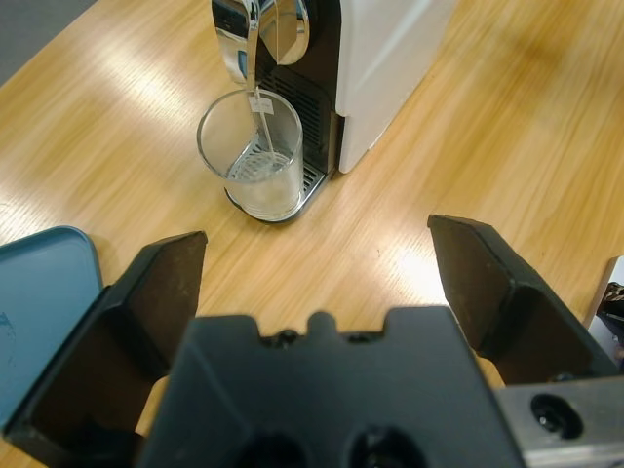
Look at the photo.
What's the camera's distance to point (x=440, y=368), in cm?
4.8 cm

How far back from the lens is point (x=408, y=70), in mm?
260 mm

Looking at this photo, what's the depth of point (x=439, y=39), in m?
0.288 m

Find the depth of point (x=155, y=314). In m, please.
0.083 m

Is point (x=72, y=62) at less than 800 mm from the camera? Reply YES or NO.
YES

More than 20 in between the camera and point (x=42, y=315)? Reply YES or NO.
NO

